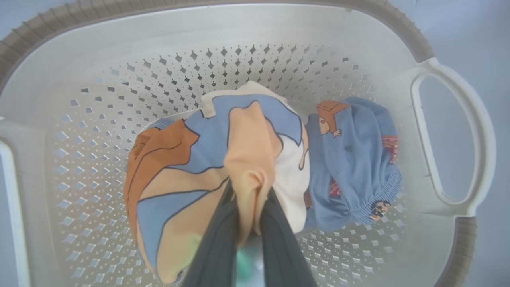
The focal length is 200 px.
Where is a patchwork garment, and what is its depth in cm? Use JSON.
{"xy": [355, 173], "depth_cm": 14.9}
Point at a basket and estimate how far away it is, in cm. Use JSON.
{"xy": [112, 63], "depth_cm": 13.9}
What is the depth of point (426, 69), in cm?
14.4
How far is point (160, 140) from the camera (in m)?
0.122
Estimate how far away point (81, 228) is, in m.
0.137
